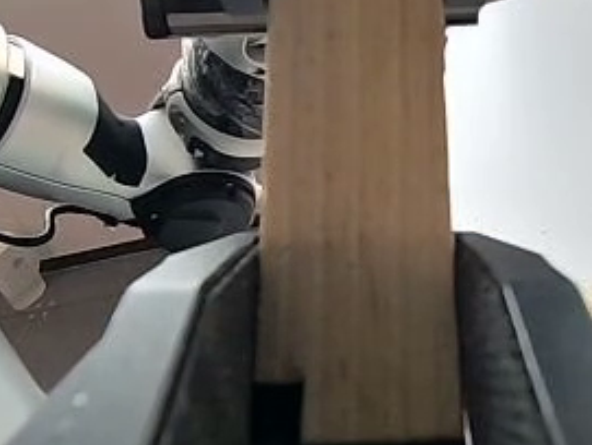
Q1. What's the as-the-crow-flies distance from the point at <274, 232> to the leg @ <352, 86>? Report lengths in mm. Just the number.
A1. 27

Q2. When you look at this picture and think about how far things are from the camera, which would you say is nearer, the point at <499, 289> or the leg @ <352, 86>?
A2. point at <499, 289>

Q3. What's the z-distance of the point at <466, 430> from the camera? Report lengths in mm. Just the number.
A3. 89

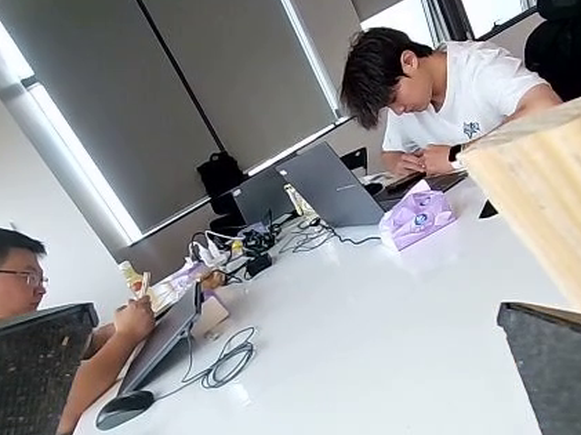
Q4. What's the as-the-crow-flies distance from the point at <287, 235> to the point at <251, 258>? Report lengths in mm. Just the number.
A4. 218

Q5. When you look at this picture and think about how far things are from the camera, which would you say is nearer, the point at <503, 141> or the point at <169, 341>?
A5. point at <503, 141>

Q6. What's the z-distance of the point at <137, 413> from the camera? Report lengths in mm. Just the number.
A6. 640

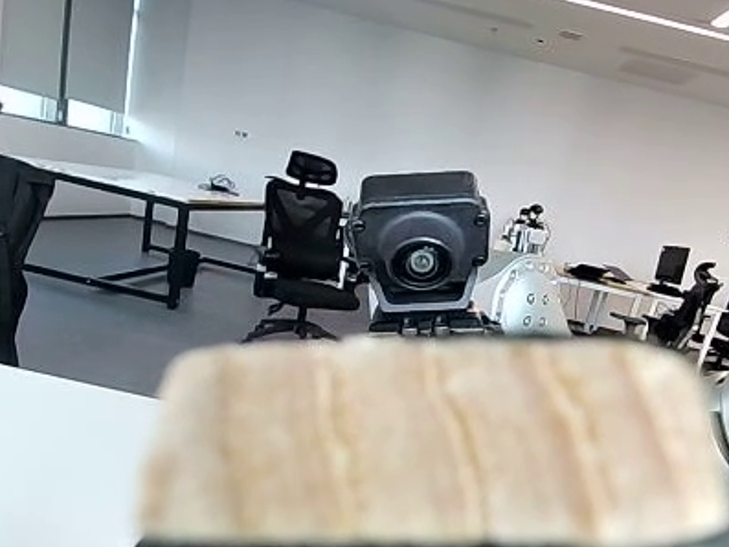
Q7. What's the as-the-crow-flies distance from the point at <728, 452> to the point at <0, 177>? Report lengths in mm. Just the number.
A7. 1445

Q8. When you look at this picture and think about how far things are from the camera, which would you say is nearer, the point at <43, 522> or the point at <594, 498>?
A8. point at <594, 498>

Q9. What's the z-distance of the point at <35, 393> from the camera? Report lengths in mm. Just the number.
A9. 653

